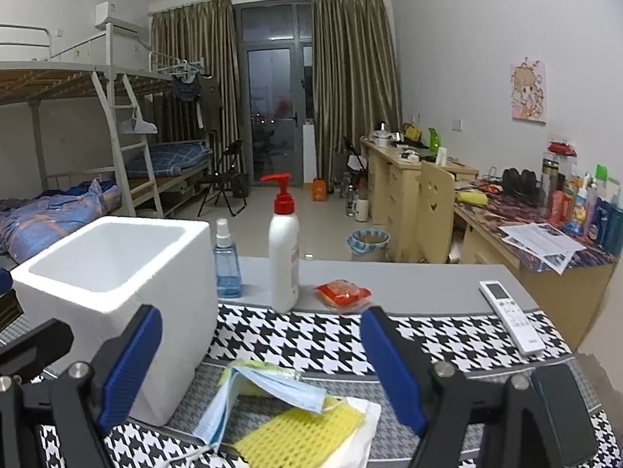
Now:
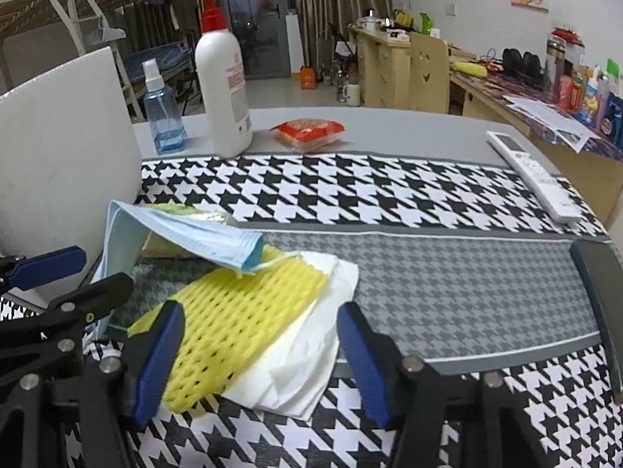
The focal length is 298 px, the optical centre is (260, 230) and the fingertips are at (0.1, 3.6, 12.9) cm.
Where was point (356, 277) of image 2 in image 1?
[379, 412]
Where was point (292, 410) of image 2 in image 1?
out of view
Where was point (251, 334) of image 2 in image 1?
[324, 447]
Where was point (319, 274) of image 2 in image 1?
[361, 414]
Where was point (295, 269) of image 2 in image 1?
[346, 410]
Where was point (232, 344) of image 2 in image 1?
[313, 454]
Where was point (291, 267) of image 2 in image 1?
[343, 409]
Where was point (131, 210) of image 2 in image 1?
[243, 371]
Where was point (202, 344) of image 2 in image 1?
[293, 454]
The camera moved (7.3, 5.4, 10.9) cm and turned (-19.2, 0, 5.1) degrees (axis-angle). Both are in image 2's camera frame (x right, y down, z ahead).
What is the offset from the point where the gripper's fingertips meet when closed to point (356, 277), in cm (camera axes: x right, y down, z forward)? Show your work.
Match in image 1: (379, 412)
Lens distortion: too large to triangulate
Estimated depth: about 18.3 cm
Right of the camera: about 6.2 cm
Down from the camera: about 3.1 cm
From the fingertips = (right, down, depth) - fingertips = (6.2, 3.1, 18.3) - (0.1, 3.6, 12.9) = (6.1, -0.5, 5.4) cm
Between the fingers? no
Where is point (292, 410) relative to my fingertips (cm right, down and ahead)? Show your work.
Match in image 1: out of view, so can't triangulate
Estimated depth: about 12.6 cm
Right of the camera: about 1.6 cm
Down from the camera: about 8.8 cm
From the fingertips = (right, down, depth) - fingertips = (1.6, 8.8, 12.6) - (0.1, 3.6, 12.9) = (1.5, 5.2, -0.3) cm
Between the fingers? no
